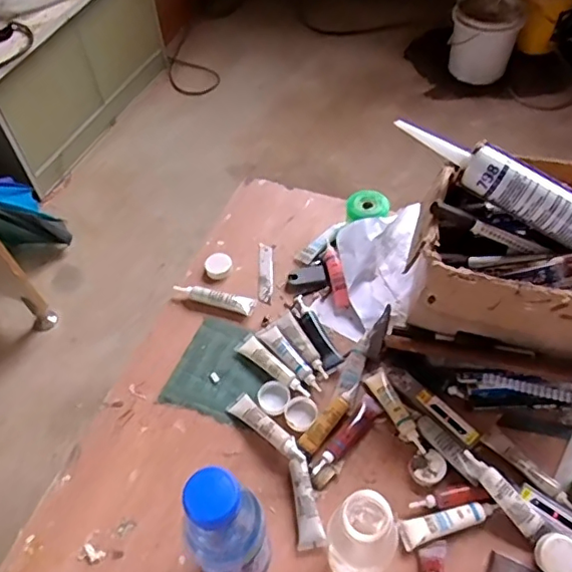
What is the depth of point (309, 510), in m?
0.56
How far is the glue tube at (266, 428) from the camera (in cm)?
61.7
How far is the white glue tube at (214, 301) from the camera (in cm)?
73.1
